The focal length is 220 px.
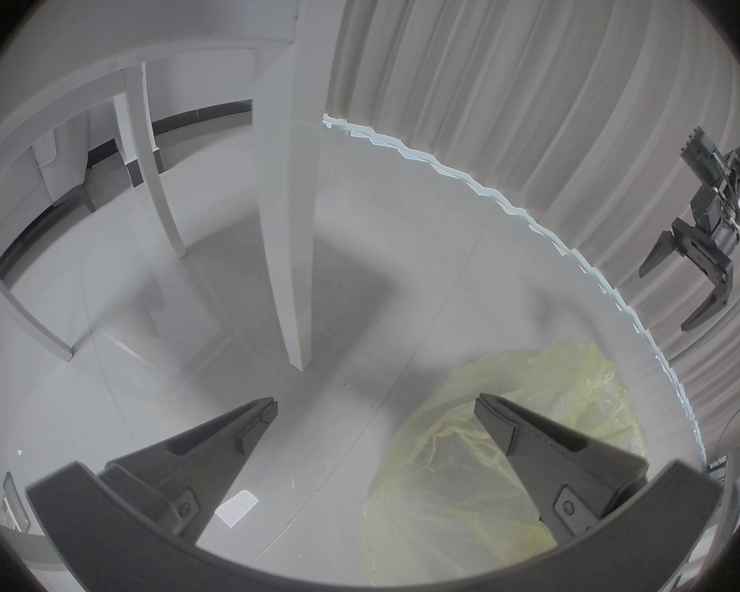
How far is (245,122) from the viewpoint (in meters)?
1.00

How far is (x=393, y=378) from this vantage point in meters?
0.35

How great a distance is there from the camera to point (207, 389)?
268 mm

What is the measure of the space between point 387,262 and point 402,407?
318 mm

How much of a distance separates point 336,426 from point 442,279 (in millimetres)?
401

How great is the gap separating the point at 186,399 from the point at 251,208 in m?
0.48

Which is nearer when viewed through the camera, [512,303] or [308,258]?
[308,258]

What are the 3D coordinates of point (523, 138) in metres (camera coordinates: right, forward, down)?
(0.729, 0.753, -0.744)

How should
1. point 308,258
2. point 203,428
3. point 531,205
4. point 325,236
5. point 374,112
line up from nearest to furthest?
1. point 203,428
2. point 308,258
3. point 325,236
4. point 531,205
5. point 374,112

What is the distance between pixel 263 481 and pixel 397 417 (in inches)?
8.55

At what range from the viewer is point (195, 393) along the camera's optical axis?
0.26 m

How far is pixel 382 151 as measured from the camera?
3.418 ft

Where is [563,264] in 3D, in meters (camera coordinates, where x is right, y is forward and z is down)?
(0.923, 0.823, -0.145)

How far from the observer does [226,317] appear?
0.34 m

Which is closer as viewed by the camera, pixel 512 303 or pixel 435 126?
pixel 512 303

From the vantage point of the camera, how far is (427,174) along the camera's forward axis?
0.96m

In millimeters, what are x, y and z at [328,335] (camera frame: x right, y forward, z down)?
(-71, 372, 70)

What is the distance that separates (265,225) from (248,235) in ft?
1.36

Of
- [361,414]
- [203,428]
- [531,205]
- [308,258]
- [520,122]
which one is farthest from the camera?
[531,205]

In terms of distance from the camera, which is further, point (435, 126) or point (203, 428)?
point (435, 126)

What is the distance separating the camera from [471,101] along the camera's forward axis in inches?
30.19

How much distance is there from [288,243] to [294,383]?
0.835 feet

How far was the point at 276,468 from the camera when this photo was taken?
235 millimetres
